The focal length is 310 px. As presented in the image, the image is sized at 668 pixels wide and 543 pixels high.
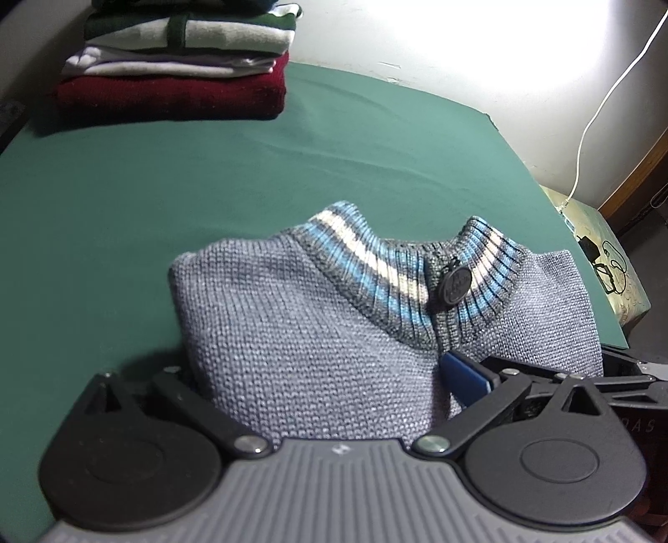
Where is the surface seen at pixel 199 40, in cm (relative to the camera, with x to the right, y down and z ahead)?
(-13.5, -22.3, 20.5)

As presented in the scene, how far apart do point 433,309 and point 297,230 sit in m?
0.077

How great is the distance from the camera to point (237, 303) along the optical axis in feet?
0.370

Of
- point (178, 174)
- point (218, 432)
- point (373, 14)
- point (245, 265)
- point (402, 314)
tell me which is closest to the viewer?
point (218, 432)

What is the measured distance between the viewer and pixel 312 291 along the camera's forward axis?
0.130m

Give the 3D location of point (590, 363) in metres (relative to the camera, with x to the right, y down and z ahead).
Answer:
(0.162, 0.055, 0.152)

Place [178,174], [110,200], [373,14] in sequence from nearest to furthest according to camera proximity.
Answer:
[110,200] → [178,174] → [373,14]

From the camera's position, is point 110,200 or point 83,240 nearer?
point 83,240

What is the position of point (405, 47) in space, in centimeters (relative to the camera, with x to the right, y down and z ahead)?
(11.0, -41.3, 43.8)

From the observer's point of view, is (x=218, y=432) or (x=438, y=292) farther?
(x=438, y=292)

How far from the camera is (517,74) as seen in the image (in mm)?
498

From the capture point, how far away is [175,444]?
2.12 inches

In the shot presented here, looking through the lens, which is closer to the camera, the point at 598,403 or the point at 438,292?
the point at 598,403

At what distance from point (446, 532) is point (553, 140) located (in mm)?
970

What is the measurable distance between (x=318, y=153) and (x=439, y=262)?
182 mm

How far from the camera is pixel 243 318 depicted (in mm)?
110

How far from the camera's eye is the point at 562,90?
0.529 meters

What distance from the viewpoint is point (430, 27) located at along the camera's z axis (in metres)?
0.404

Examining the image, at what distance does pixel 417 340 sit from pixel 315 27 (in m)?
0.500

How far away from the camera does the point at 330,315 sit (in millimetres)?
127

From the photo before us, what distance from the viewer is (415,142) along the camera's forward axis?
0.362m

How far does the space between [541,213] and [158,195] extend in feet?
1.530

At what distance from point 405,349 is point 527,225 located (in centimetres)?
30.7
